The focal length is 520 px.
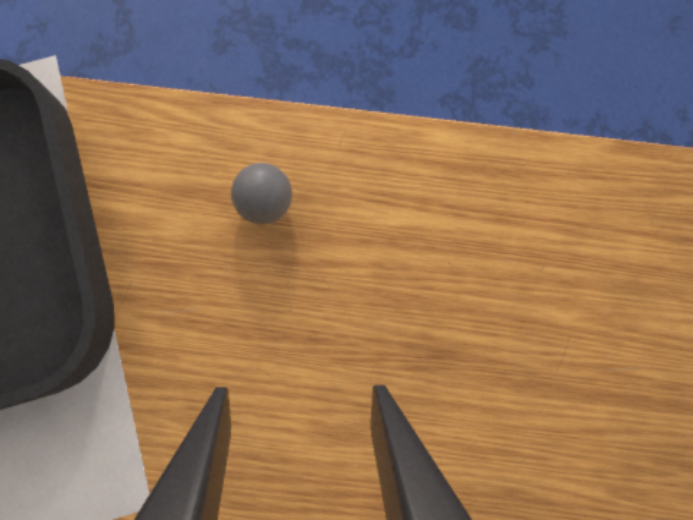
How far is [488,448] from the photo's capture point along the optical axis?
0.36 meters

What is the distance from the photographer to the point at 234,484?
34.5 centimetres

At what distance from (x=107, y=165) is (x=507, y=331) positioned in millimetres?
316

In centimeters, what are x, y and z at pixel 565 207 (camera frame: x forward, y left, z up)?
(39.1, -15.9, 3.8)

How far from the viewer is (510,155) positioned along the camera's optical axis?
395 millimetres

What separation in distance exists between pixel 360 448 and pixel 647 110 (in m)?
1.18

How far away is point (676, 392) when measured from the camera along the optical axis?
14.73 inches

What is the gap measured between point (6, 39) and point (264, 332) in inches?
48.27

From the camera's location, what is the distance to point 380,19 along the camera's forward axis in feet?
4.00

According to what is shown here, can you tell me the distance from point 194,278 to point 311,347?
0.10 meters

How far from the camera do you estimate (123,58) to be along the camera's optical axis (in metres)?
1.17

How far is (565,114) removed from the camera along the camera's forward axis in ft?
3.96

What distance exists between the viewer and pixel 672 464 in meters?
0.37

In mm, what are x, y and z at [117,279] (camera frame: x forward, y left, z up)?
(362, 166, -14)

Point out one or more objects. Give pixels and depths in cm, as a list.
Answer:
- ball (262,194): 33.6 cm
